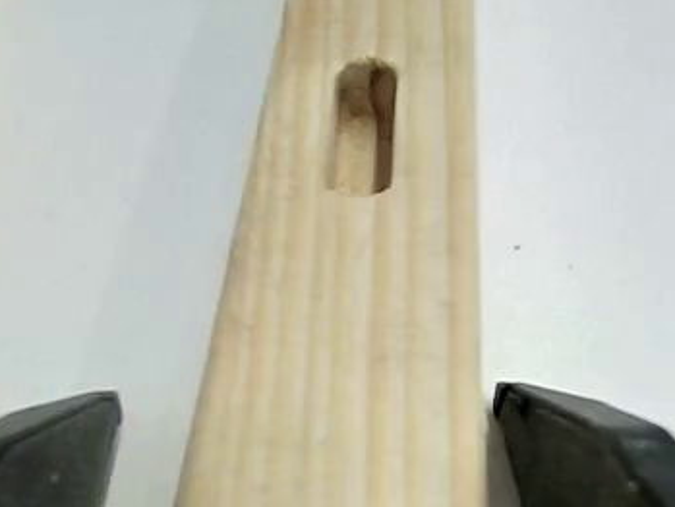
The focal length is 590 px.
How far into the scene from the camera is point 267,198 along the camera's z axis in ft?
0.315

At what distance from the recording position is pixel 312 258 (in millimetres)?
88

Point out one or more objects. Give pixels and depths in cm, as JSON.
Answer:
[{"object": "loose leg", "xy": [345, 409], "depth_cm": 7.5}]

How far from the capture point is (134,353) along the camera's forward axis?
11.1 cm

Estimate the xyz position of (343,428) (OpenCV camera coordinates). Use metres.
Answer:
(0.001, 0.023, 0.074)

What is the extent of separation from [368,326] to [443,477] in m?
0.023

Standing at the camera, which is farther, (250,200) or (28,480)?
(250,200)

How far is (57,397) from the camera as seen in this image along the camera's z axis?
10.7cm

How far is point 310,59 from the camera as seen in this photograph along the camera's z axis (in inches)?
4.33

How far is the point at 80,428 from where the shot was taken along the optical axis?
85mm

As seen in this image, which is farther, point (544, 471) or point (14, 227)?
point (14, 227)

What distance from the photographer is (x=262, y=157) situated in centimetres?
10.1

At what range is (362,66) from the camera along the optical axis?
108mm

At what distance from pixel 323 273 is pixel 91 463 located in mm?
47

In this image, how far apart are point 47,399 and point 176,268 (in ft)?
0.115

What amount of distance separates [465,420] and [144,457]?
2.33 inches

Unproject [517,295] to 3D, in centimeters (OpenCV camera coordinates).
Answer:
(3.5, 0.8, 11.5)
